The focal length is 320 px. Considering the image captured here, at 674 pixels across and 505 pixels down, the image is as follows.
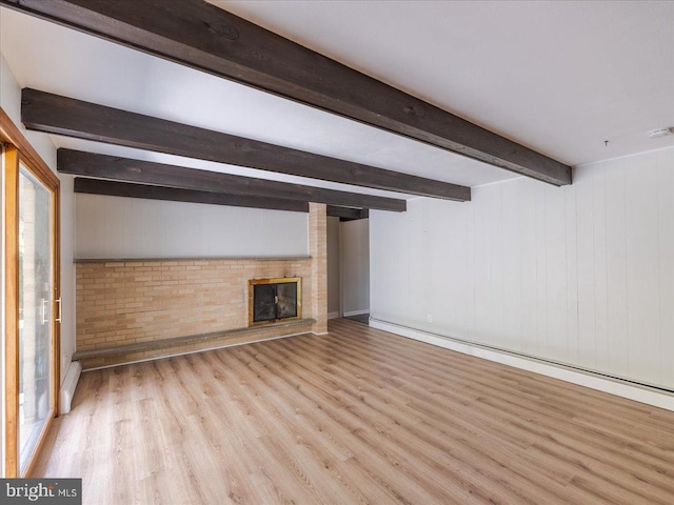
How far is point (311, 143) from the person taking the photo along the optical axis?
2.95 meters

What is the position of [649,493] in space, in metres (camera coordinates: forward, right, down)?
(2.00, 1.96, 1.52)

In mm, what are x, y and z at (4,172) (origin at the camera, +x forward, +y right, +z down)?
(1831, -1910, -463)

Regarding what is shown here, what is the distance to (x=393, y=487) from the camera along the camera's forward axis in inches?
81.4

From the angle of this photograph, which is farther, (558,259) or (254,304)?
(254,304)

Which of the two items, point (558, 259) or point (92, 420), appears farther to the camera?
point (558, 259)

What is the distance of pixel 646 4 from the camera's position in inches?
51.7

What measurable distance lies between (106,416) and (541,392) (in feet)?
14.6

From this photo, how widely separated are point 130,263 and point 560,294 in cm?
579

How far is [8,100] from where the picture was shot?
1739 mm

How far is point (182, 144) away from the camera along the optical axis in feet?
8.26

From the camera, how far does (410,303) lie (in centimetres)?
605

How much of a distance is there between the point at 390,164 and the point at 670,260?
292cm

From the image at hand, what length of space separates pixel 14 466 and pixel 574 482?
347 cm

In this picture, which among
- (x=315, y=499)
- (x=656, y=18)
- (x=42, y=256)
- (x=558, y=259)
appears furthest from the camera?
(x=558, y=259)

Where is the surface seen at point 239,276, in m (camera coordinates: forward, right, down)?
(5.54, -1.69, 0.41)

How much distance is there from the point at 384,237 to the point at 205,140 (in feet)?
14.9

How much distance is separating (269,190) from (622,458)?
4.42m

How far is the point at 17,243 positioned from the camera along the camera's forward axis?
6.26ft

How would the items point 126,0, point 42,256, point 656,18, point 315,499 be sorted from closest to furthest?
point 126,0 → point 656,18 → point 315,499 → point 42,256

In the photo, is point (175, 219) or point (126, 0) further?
point (175, 219)

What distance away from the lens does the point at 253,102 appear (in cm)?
216

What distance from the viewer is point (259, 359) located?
4.72 m
